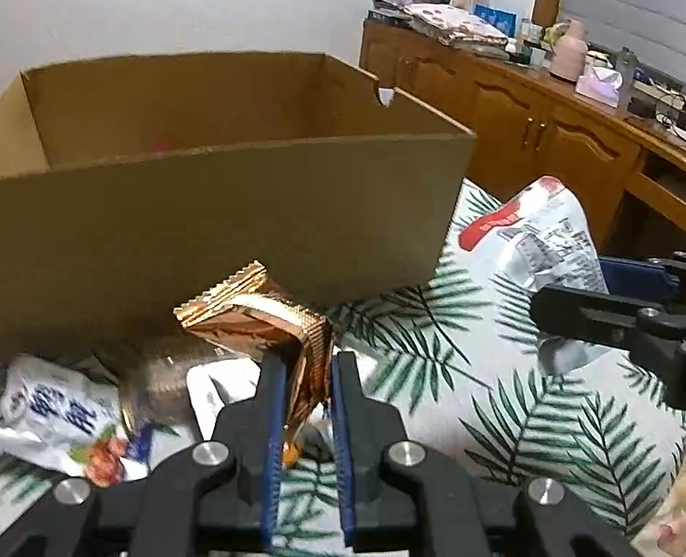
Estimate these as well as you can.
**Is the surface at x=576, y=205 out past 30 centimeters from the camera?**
No

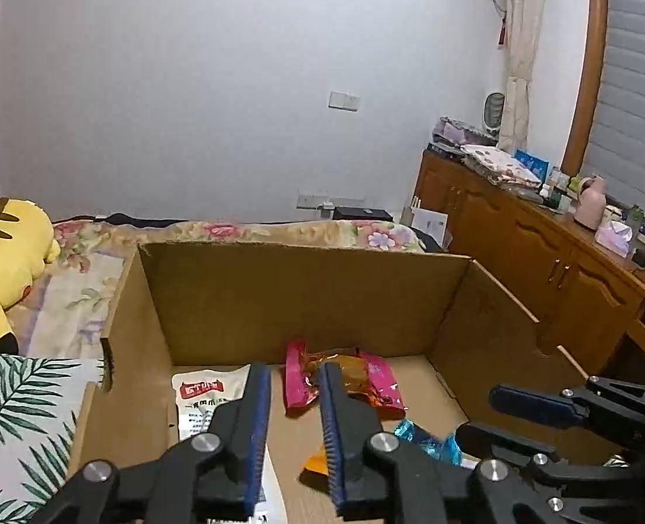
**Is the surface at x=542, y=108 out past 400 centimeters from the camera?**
No

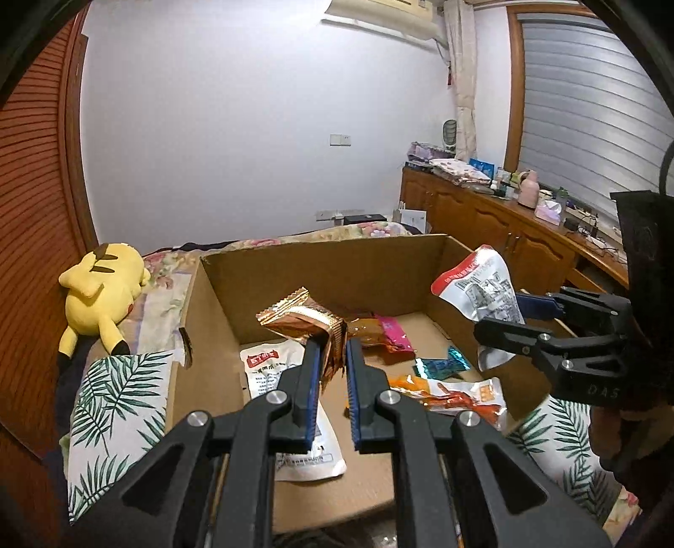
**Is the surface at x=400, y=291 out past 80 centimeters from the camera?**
No

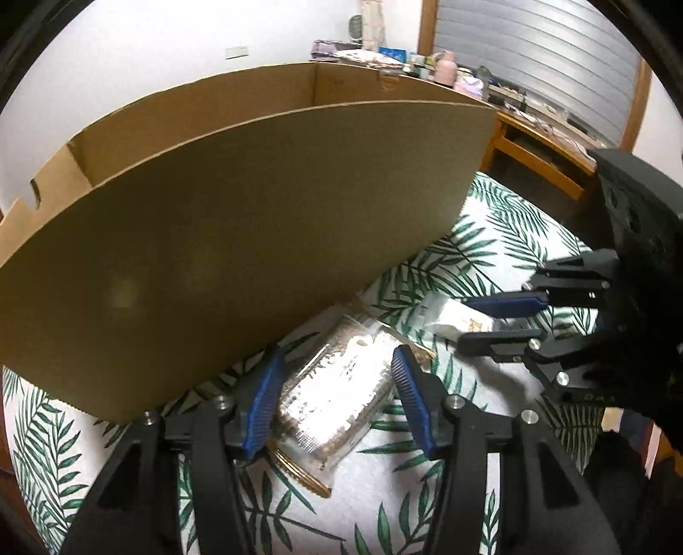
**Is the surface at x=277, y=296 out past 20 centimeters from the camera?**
No

